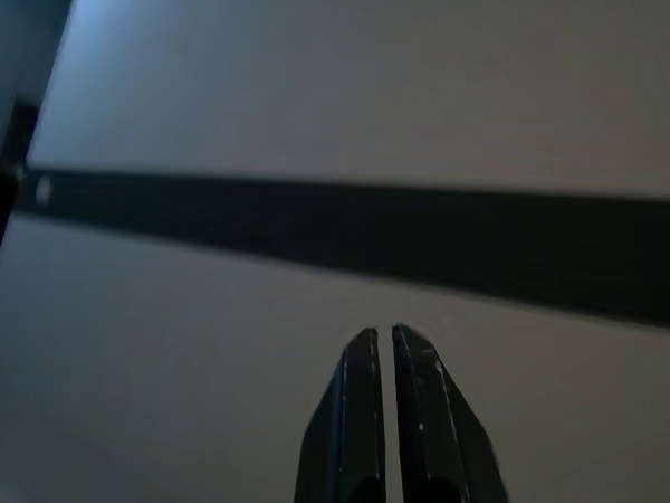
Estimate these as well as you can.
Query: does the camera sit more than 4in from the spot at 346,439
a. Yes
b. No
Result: b.
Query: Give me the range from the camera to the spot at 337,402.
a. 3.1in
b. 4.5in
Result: a.
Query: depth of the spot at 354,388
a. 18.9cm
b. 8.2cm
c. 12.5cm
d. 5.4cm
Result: b.
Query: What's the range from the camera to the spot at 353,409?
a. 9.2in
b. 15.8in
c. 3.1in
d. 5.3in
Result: c.
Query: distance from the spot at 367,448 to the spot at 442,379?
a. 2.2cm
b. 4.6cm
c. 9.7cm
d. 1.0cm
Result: a.
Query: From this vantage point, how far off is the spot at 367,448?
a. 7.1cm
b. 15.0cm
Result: a.
